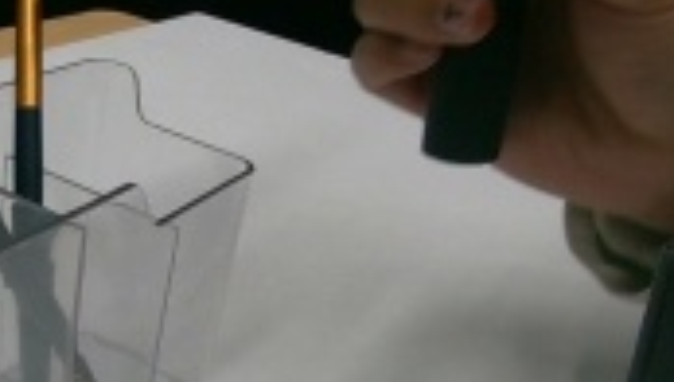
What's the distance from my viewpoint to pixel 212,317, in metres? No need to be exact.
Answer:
Pixel 212,317 sits 0.26 metres from the camera.
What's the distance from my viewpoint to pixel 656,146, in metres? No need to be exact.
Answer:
Pixel 656,146 sits 0.29 metres from the camera.
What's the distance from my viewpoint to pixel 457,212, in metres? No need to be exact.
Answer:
Pixel 457,212 sits 0.48 metres from the camera.
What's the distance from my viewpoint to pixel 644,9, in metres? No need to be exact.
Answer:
Pixel 644,9 sits 0.26 metres from the camera.
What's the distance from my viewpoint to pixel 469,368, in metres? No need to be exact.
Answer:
Pixel 469,368 sits 0.34 metres from the camera.
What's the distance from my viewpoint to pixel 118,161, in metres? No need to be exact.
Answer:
Pixel 118,161 sits 0.26 metres from the camera.
